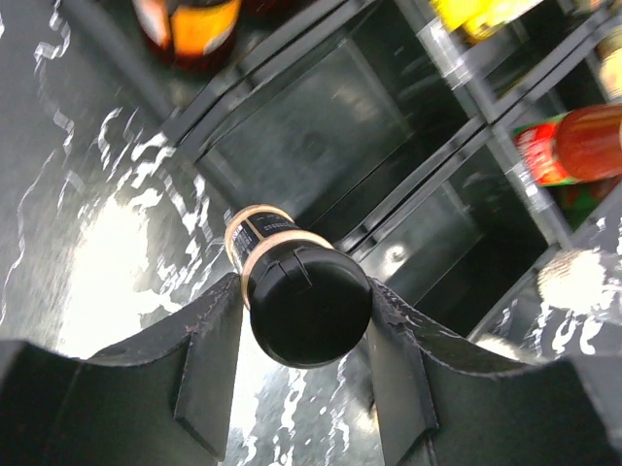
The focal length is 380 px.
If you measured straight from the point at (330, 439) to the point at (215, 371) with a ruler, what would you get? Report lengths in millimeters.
~291 millimeters
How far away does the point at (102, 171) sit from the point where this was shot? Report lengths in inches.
~10.6 inches
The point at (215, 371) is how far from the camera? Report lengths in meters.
~0.090 meters
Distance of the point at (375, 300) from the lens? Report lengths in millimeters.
~119 millimeters
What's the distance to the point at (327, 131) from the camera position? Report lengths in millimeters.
~313 millimeters
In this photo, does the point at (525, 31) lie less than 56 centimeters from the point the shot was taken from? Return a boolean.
True
